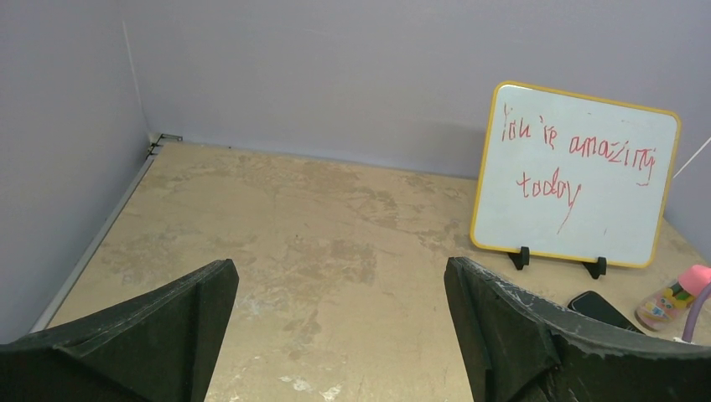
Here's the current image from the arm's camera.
Prompt: Depth reading at the spot at [441, 140]? Round it.
Response: 75 cm

Prompt: Looking at this photo, what's the depth of the spot at [594, 169]? Round it.
Response: 61 cm

Prompt: How far off is the spot at [201, 51] from the spot at [594, 169]? Round it.
Response: 70 cm

Prompt: Give me the depth of the spot at [395, 80]. Round it.
Response: 66 cm

Prompt: What depth does the camera see the spot at [593, 244] at? Round it.
Response: 62 cm

Prompt: How far from the camera would you say the spot at [201, 51] is? Round it.
Response: 61 cm

Prompt: Give me the depth of the spot at [257, 184]. Round it.
Response: 64 cm

